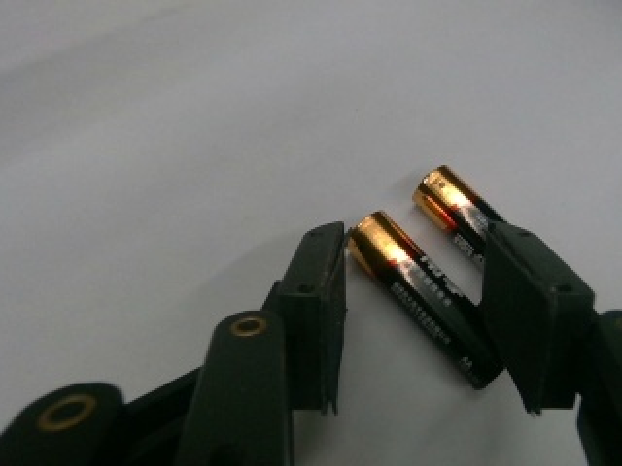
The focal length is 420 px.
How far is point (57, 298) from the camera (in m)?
0.104
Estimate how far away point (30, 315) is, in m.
0.101
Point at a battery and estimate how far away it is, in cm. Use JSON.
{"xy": [383, 247], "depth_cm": 11.2}
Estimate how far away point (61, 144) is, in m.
0.123
